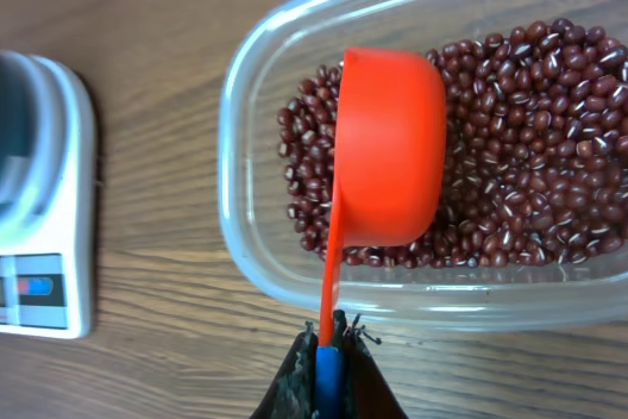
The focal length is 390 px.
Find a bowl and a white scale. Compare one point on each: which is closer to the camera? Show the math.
Bowl: at (514, 298), depth ≈ 10.8 cm
White scale: at (27, 251), depth ≈ 29.1 cm
Compare the depths: 10.8 < 29.1
Closer to the camera: bowl
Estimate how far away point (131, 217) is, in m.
0.279
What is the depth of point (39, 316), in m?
0.288
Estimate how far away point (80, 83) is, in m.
0.297
